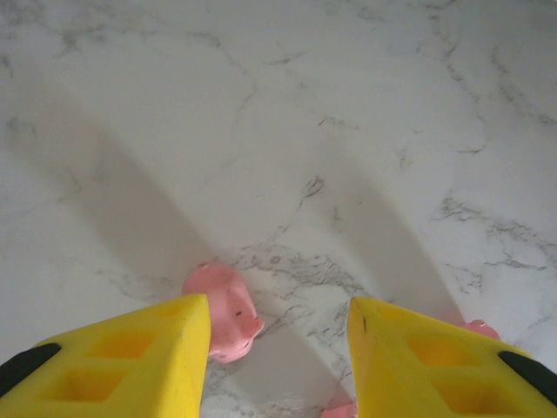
| depth to the pink pig seen at <237, 324> | 15.1 cm |
| the pink pig seen at <237, 324> side-to-side offset | 2.0 cm to the left |
| Tool tip up/down in camera frame to the pink pig seen at <237, 324> | down |
